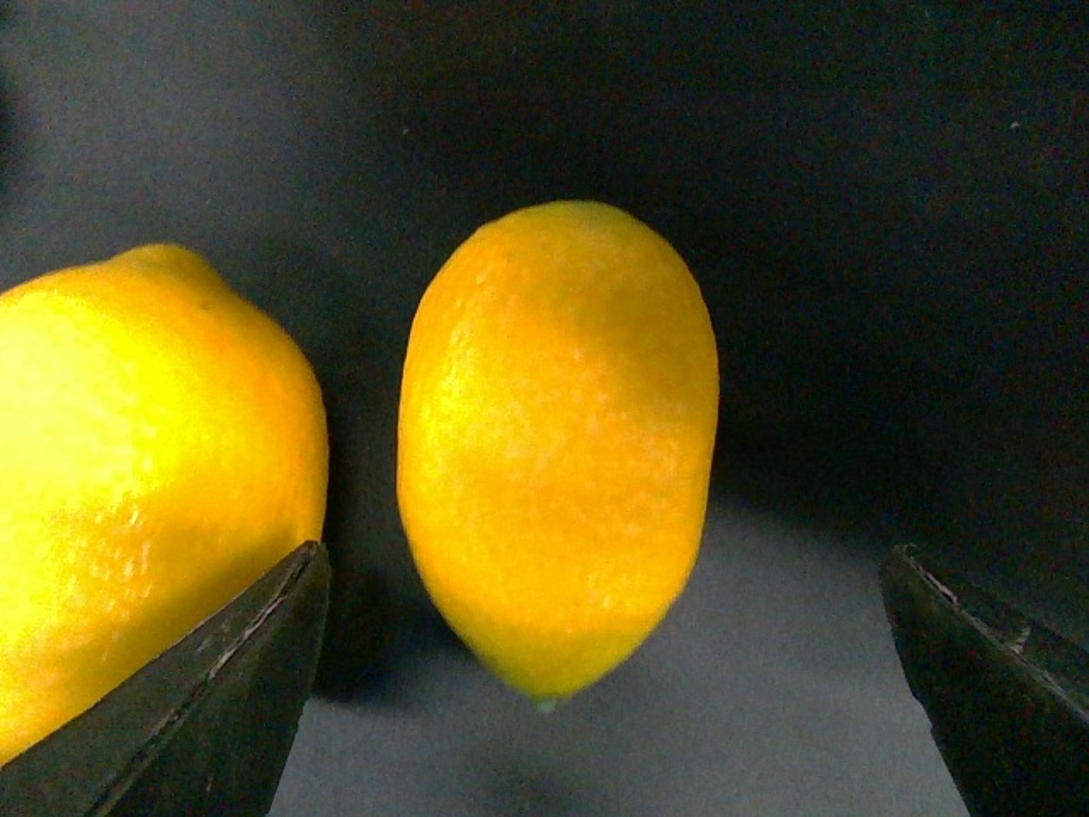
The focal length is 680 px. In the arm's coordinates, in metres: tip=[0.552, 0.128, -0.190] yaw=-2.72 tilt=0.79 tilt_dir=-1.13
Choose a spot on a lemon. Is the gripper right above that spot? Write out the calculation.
Lemon: pixel (558, 443)
Going straight down, the gripper lands at: (596, 568)
Offset right in the picture ≈ -0.006 m
Offset up in the picture ≈ 0.017 m
Picture right, in the arm's axes = (cos(yaw), sin(yaw)) = (cos(-2.72), sin(-2.72)) = (-0.912, -0.409)
Picture up, in the arm's axes = (-sin(yaw), cos(yaw)) = (0.409, -0.912)
Move = offset right * picture right + offset up * picture up = -0.006 * (-0.912, -0.409) + 0.017 * (0.409, -0.912) = (0.012, -0.013) m
New position = tip + move = (0.552, 0.128) + (0.012, -0.013) = (0.564, 0.115) m
Length of the move = sqrt(0.012^2 + (-0.013)^2) = 0.018 m
Lined up (within 0.02 m)? 0.018 < 0.02, so yes
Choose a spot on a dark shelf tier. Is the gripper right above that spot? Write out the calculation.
Dark shelf tier: pixel (851, 205)
Going straight down, the gripper lands at: (596, 568)
Offset right in the picture ≈ 0.057 m
Offset up in the picture ≈ 0.078 m
Picture right, in the arm's axes = (cos(yaw), sin(yaw)) = (cos(-2.72), sin(-2.72)) = (-0.912, -0.409)
Picture up, in the arm's axes = (-sin(yaw), cos(yaw)) = (0.409, -0.912)
Move = offset right * picture right + offset up * picture up = 0.057 * (-0.912, -0.409) + 0.078 * (0.409, -0.912) = (-0.020, -0.094) m
New position = tip + move = (0.552, 0.128) + (-0.020, -0.094) = (0.532, 0.034) m
Length of the move = sqrt((-0.020)^2 + (-0.094)^2) = 0.096 m
Lined up (within 0.02 m)? 0.096 >= 0.02, so no
